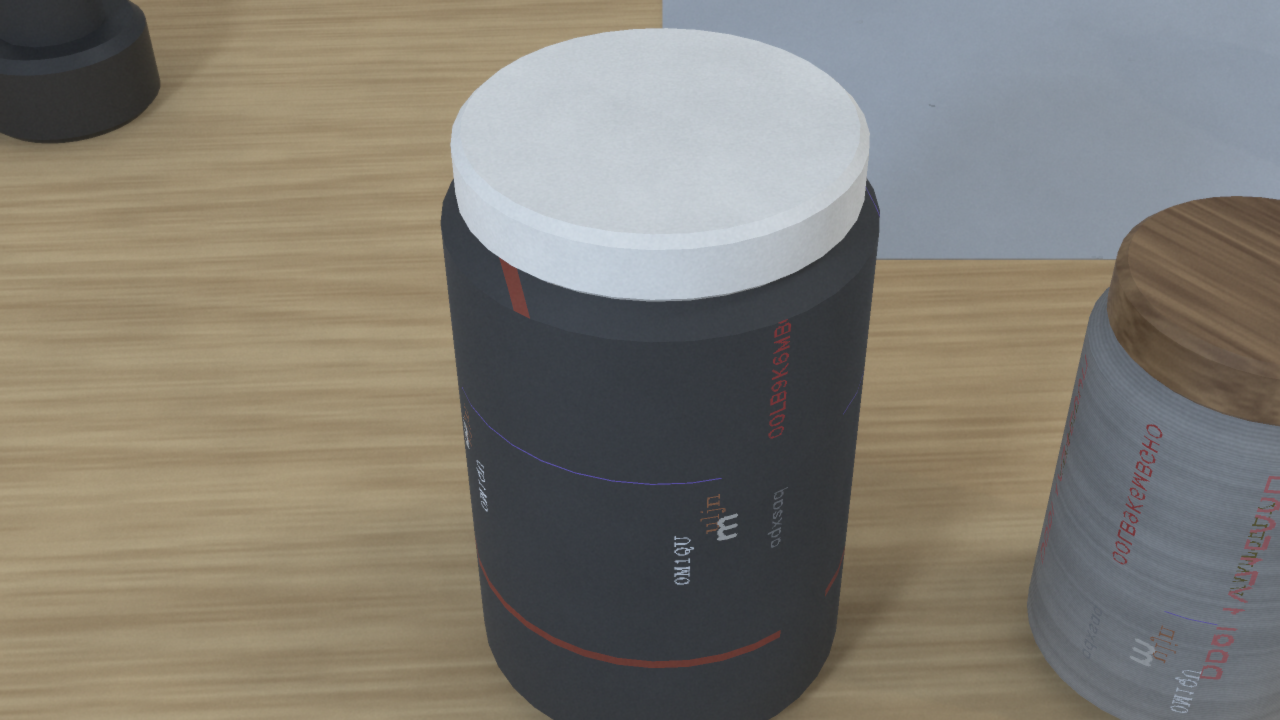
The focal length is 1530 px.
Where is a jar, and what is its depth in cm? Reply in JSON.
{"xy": [660, 367], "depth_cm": 28.4}
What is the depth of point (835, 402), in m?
0.312
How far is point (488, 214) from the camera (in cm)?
28.5
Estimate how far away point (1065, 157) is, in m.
0.564
